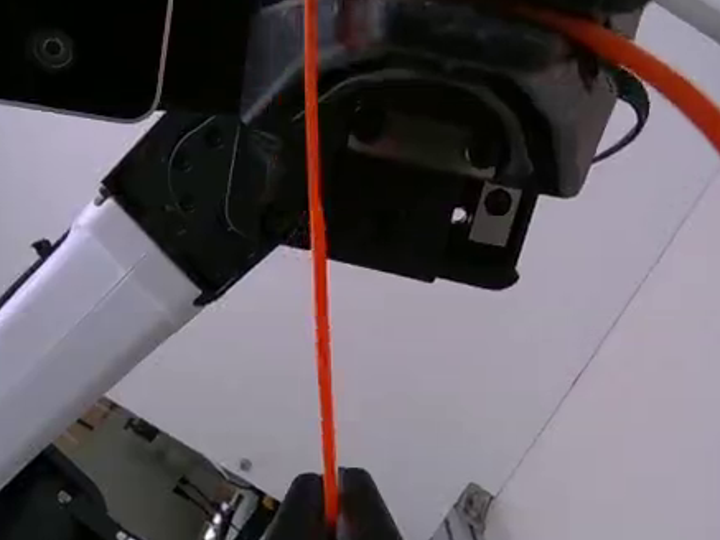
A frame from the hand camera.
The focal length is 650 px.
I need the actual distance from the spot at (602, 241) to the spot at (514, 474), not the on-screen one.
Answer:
31.0 centimeters
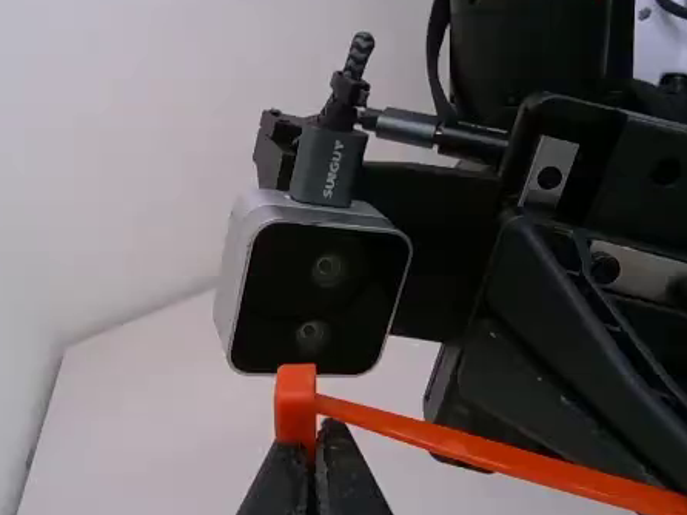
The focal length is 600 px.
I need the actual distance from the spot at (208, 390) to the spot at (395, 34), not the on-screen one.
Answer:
56.6 centimeters
